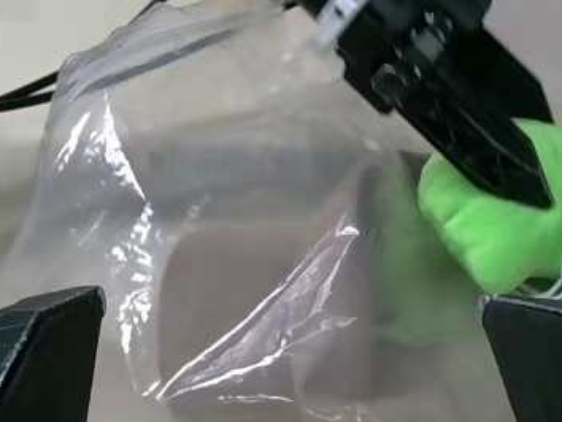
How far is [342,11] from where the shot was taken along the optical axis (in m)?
0.213

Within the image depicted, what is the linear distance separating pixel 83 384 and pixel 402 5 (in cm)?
17.1

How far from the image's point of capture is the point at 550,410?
83 mm

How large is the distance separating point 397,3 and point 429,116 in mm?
40

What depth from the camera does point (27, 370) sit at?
65mm

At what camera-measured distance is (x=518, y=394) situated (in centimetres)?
9.2

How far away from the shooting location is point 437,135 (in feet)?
0.754

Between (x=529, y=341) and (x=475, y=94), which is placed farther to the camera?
(x=475, y=94)

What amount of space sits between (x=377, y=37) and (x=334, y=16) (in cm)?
1.6

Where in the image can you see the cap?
(256, 319)

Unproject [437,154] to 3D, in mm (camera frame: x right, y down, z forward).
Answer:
(61, -21, 248)

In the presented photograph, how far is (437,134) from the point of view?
0.230 metres

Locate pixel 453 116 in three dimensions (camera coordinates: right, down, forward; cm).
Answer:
(6.0, -3.2, 22.4)

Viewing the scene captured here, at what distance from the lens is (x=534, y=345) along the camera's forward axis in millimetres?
87

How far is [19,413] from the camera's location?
6.2 cm

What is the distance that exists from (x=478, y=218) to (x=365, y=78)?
66mm
